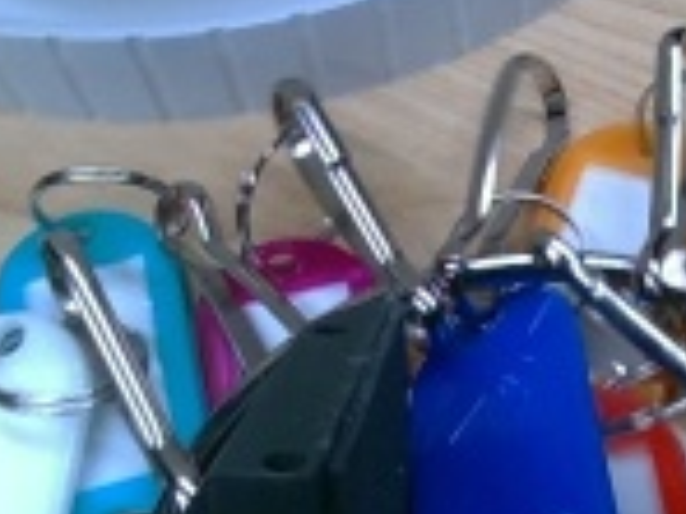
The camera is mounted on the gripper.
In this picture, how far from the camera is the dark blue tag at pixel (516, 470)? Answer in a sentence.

Along the camera's viewing axis, the dark blue tag at pixel (516, 470) is 96 millimeters out.

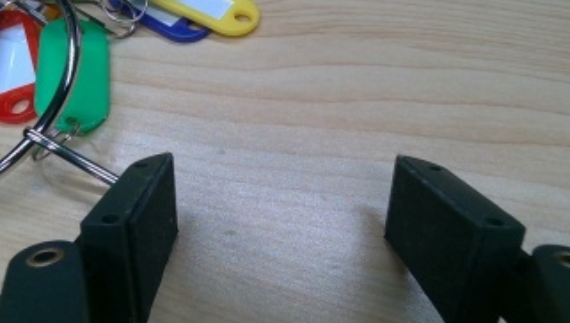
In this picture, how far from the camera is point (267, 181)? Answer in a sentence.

Along the camera's viewing axis, point (267, 181) is 116 millimeters out.

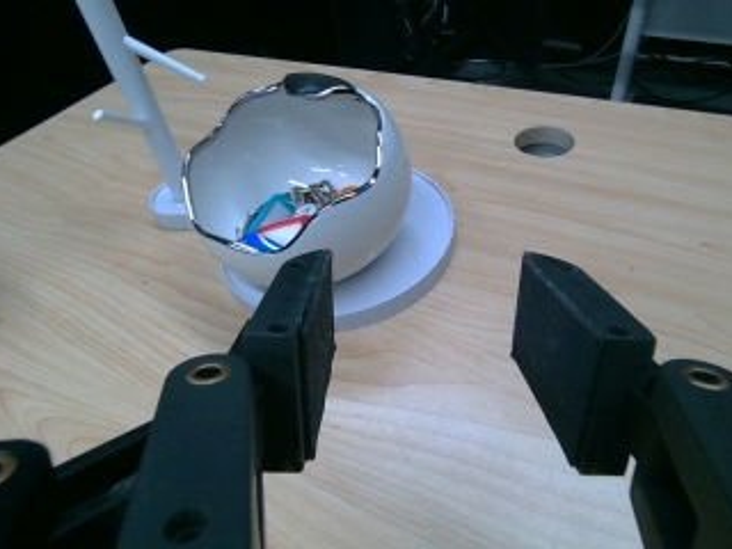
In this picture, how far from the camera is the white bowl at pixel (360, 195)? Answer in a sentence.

Along the camera's viewing axis, the white bowl at pixel (360, 195) is 253 millimeters out.

